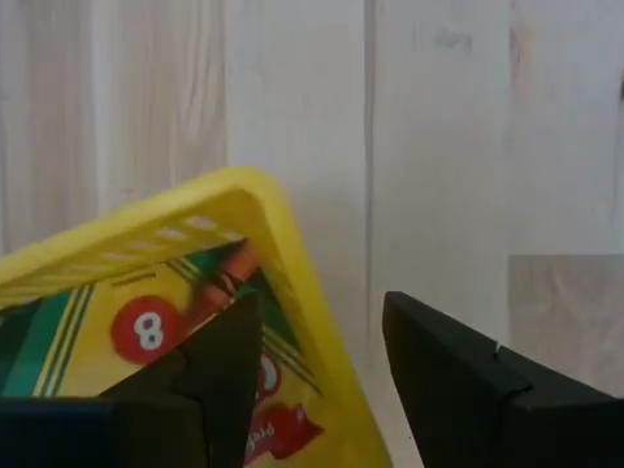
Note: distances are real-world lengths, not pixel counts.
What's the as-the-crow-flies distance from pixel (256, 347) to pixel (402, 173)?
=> about 0.072 metres
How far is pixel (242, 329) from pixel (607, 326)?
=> about 0.116 metres
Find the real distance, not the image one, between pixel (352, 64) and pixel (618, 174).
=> about 0.087 metres
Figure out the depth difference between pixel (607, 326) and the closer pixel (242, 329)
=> about 0.051 metres
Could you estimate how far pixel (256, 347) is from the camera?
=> about 0.091 metres
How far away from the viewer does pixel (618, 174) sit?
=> about 0.131 metres
